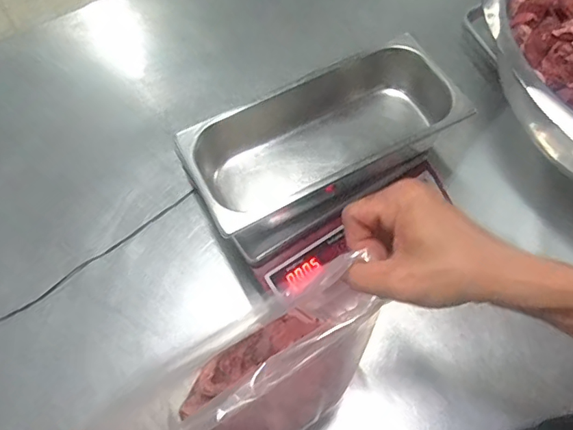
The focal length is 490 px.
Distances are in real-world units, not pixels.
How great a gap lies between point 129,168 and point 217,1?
37.5 cm

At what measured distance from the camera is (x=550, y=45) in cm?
73.6

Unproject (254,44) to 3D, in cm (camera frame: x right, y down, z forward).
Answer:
(-5.9, -31.7, 91.5)

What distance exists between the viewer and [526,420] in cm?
60.9

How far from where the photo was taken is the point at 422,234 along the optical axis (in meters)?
0.33

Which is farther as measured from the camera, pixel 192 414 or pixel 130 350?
pixel 130 350

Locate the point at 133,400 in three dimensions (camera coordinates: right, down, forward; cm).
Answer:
(-20.0, 24.3, 65.6)

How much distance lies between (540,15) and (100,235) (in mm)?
780

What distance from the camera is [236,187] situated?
668 mm

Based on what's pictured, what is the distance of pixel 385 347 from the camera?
660mm

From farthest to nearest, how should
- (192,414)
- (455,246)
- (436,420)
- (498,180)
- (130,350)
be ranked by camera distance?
1. (498,180)
2. (130,350)
3. (436,420)
4. (192,414)
5. (455,246)

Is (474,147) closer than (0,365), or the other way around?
(0,365)

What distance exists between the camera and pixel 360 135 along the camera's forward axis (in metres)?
0.69

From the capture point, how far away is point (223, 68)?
897mm

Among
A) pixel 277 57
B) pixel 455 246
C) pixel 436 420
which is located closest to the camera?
pixel 455 246

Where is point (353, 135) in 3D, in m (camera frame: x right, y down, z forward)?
(0.096, -0.113, 0.687)

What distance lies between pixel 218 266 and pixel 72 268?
0.728 ft

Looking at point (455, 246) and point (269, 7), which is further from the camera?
point (269, 7)

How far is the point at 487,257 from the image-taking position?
0.32m

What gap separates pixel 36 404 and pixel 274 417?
35.6 centimetres

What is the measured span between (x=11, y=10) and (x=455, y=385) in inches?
80.87

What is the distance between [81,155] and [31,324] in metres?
0.29

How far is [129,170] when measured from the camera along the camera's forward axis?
32.71 inches
